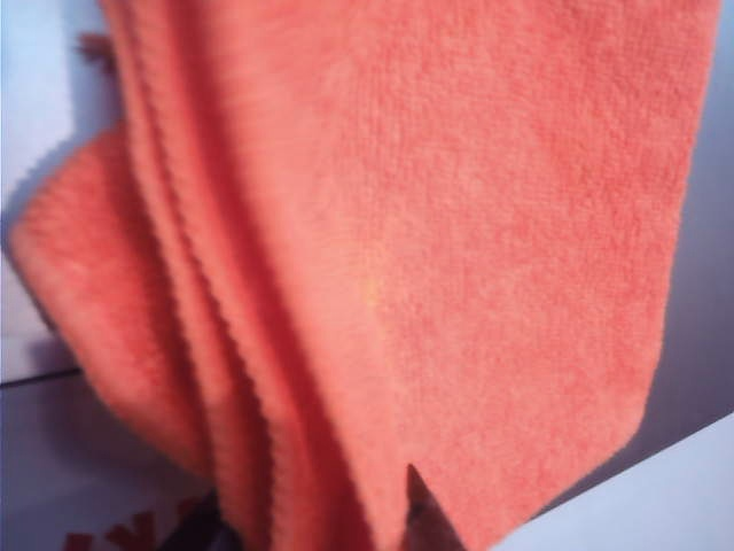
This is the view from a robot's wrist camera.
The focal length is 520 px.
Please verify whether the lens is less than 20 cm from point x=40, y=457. Yes.
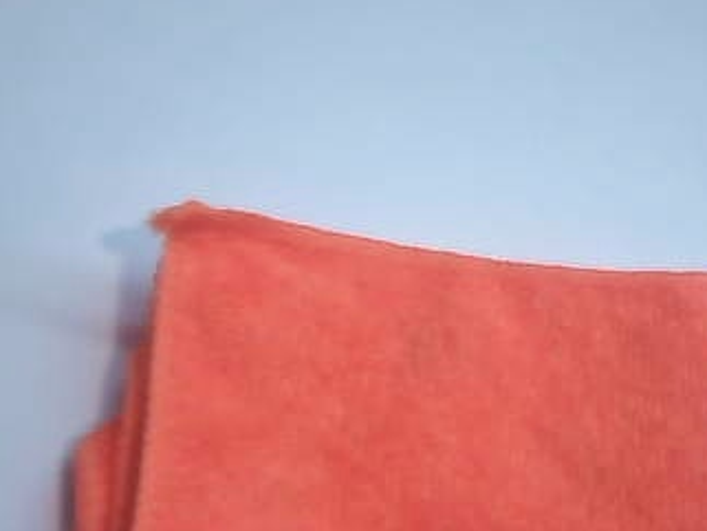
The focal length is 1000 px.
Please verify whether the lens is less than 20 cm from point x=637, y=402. No.
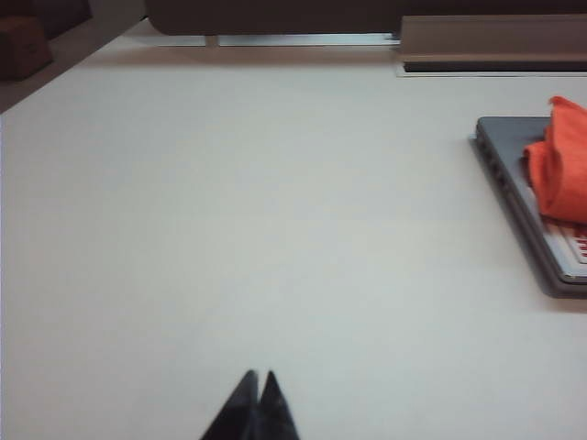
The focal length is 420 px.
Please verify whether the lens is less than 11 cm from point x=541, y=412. No.
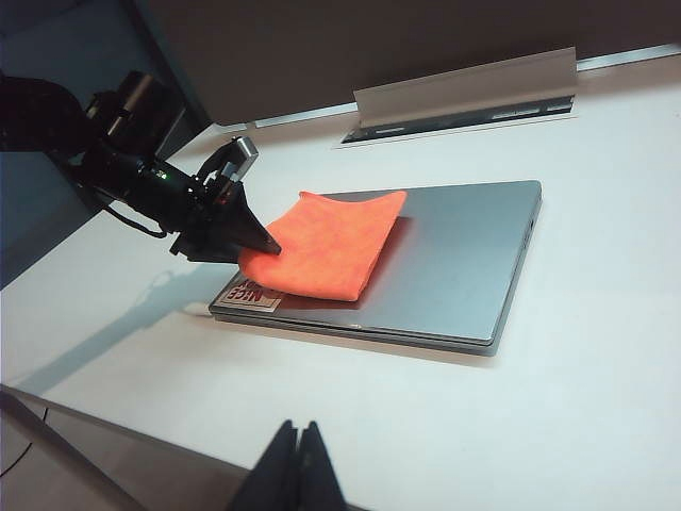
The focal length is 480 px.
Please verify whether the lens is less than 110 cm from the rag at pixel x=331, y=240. Yes.
